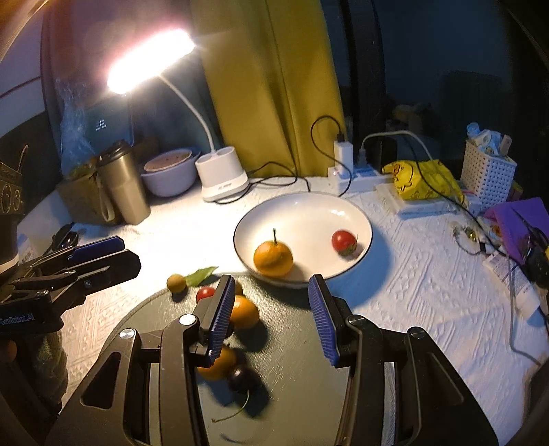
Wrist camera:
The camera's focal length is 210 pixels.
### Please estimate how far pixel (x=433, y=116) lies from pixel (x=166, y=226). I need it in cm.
The distance is about 63.9 centimeters.

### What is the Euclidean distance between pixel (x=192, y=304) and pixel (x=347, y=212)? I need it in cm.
About 23.8 centimeters.

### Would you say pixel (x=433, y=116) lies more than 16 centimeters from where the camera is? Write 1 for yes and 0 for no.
1

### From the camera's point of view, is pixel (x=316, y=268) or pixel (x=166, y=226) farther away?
Pixel (x=166, y=226) is more distant.

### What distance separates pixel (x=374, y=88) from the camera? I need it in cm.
Roughly 33.4 centimeters.

